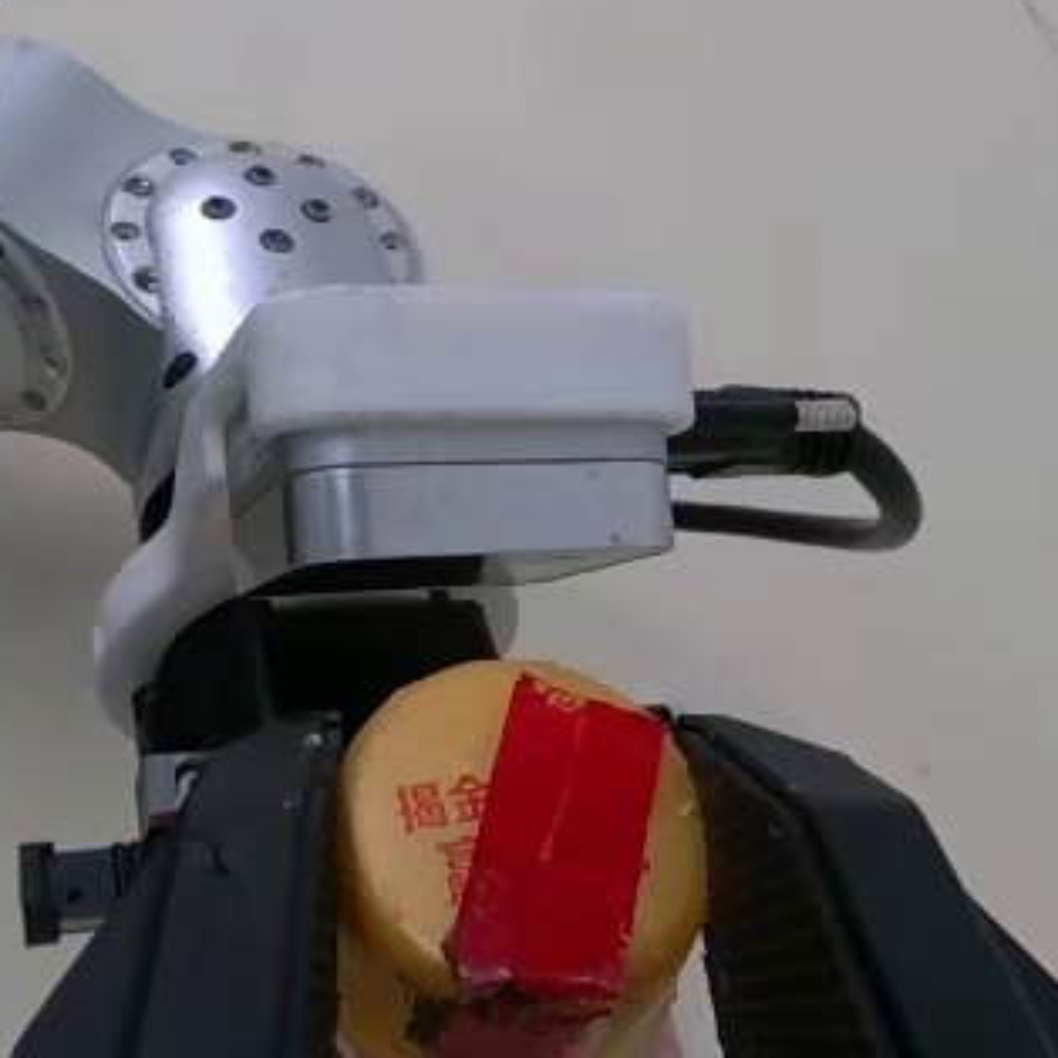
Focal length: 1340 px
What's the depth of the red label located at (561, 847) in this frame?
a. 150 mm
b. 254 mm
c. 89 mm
c
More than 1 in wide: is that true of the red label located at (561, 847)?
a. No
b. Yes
a
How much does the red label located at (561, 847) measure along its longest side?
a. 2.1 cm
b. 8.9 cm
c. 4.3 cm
a
